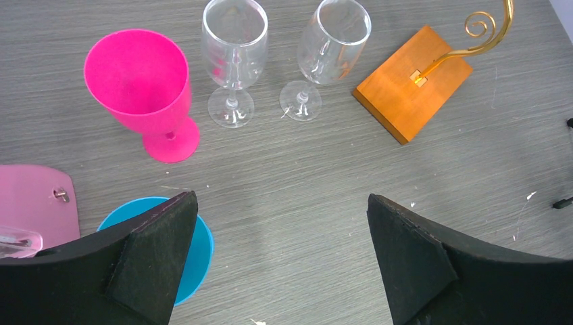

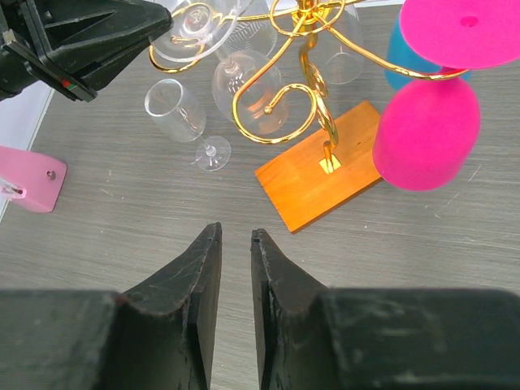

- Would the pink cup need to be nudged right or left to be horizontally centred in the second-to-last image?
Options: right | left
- right
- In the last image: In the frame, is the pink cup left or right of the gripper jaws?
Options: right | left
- right
